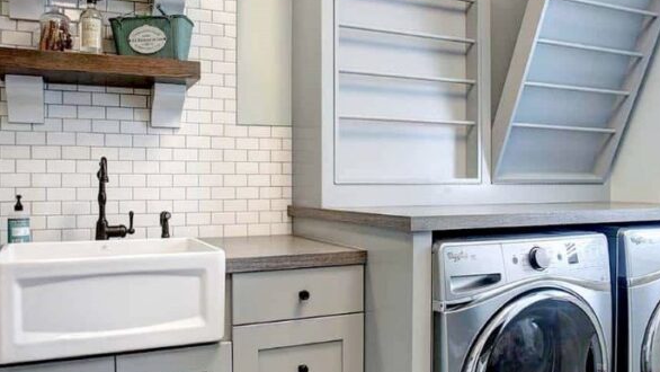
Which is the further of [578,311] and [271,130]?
[271,130]

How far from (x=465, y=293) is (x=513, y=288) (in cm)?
16

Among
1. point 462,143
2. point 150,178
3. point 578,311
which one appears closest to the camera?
point 578,311

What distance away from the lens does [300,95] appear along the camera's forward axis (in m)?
2.46

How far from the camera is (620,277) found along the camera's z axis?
201cm

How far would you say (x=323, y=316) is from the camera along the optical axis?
6.26ft

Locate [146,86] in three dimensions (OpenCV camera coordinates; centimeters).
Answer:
(-73, -39, 224)

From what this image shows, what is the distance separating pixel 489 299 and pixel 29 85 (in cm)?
172

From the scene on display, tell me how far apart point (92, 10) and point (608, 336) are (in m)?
2.10

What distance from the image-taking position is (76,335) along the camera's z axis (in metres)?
1.53

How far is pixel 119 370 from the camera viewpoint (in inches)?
63.7

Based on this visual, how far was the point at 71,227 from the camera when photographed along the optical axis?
2.15 meters

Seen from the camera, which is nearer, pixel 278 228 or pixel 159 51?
pixel 159 51

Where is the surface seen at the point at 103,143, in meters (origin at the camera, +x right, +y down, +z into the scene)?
(-0.89, -0.17, 2.20)

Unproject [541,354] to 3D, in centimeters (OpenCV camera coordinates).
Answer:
(69, 55, 192)

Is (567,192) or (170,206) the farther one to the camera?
(567,192)

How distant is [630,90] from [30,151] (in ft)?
8.66

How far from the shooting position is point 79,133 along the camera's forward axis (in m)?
2.16

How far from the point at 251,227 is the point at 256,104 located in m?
0.53

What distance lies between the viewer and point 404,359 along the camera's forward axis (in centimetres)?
172

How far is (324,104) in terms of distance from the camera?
7.53 feet

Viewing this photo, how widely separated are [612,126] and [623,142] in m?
0.12

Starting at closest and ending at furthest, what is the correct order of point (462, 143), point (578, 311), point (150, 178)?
1. point (578, 311)
2. point (150, 178)
3. point (462, 143)
